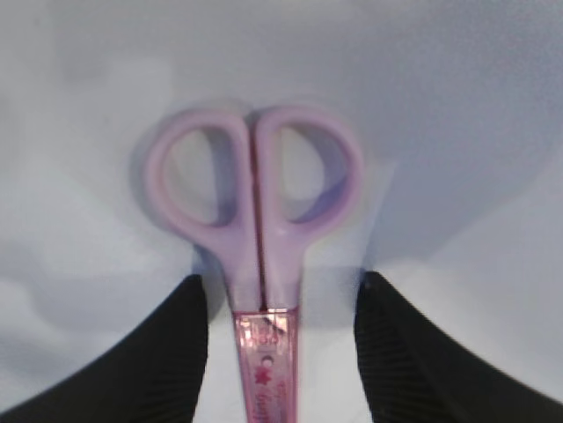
Query: Camera-to-scissors located at (261, 225) range, in meters? Leave out the unit.
Result: 0.109
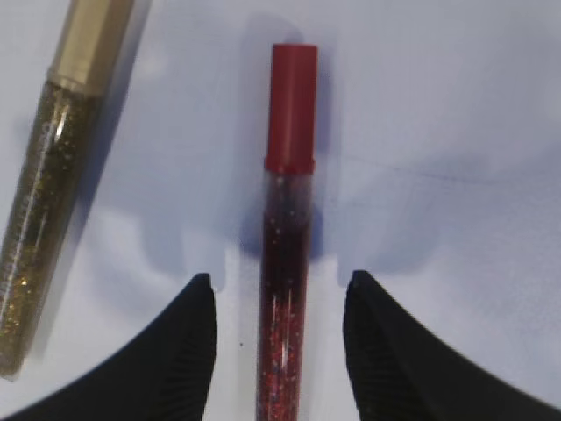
Query: Camera-to-gold glue tube located at (48, 210) range, in meters? Leave out the unit.
Result: 0.118
